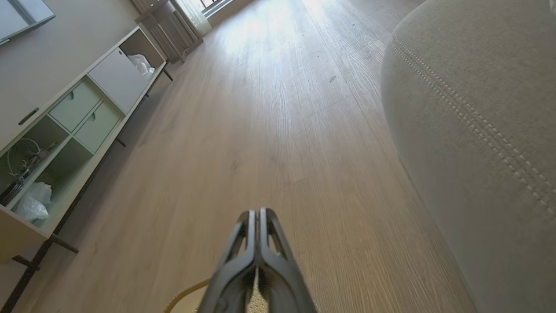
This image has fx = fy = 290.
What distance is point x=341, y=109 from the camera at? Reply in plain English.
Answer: The camera is separated from point x=341, y=109 by 936 mm.
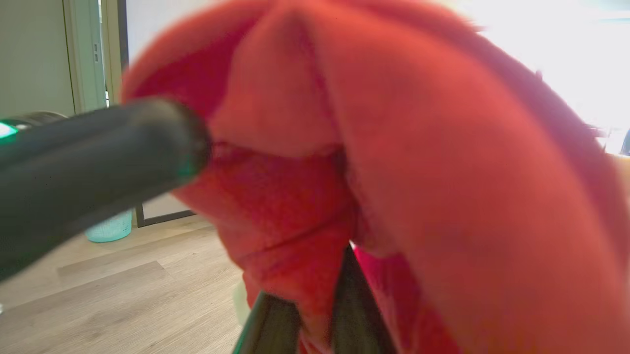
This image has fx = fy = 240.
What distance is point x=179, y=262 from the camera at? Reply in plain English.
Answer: The camera is separated from point x=179, y=262 by 1014 mm.
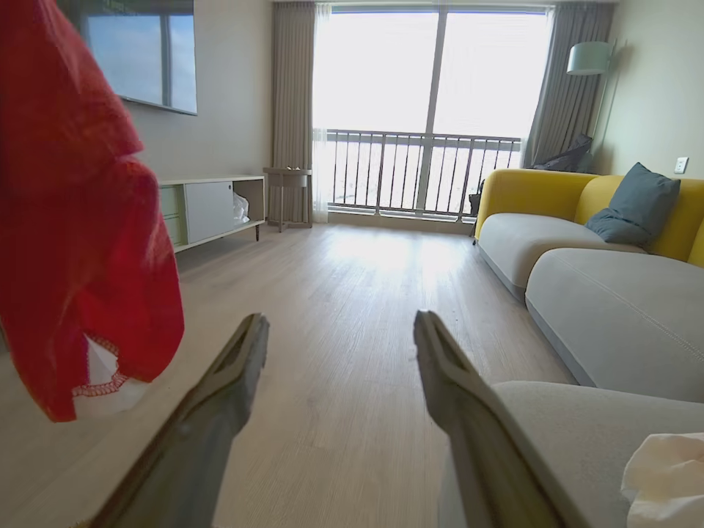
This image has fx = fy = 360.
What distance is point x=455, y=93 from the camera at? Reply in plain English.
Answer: The camera is separated from point x=455, y=93 by 3230 mm.
